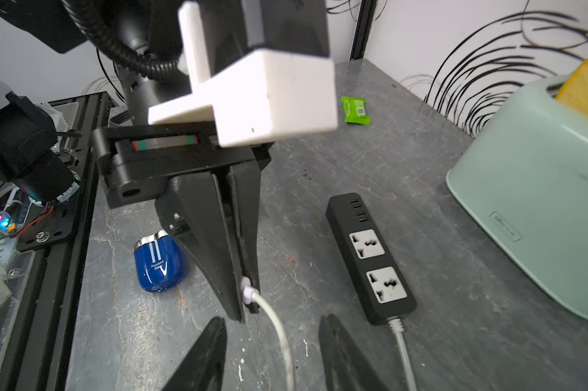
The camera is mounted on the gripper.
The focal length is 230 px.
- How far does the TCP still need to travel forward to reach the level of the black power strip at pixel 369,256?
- 16.3 cm
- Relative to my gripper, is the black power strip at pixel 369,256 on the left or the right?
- Right
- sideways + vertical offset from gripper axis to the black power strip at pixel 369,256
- Right by 11.6 cm and down by 10.5 cm
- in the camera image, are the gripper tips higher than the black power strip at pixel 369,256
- No
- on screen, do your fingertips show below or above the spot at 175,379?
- Above
